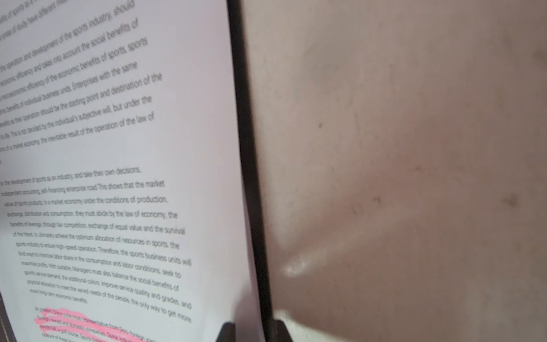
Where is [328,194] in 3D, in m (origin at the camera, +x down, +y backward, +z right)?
(0.007, -0.087, 0.017)

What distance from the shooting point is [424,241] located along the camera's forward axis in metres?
0.08

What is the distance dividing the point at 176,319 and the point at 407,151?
0.12 metres

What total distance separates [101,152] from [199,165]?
53mm

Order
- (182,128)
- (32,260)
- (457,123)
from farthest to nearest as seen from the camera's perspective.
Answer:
(32,260)
(182,128)
(457,123)

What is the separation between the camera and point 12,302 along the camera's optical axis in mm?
181

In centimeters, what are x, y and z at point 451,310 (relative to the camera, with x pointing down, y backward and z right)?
(3.9, -8.1, 5.2)

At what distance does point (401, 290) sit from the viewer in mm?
85

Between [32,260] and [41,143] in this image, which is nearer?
[41,143]

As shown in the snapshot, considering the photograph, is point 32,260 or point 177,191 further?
point 32,260

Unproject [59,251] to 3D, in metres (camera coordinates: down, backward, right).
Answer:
(0.044, -0.144, -0.127)

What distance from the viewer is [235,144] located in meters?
0.09

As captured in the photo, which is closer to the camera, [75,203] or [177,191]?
[177,191]

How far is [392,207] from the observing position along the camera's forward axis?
0.08 meters

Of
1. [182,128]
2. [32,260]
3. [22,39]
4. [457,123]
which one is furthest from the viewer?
[32,260]

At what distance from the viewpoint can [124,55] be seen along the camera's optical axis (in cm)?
10.1

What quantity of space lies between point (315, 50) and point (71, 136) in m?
0.12

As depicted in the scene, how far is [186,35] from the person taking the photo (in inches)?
3.59

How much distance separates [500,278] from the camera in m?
0.07

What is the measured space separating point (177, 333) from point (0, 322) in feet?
0.69

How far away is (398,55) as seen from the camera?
0.07m

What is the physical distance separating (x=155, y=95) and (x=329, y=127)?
0.217 feet
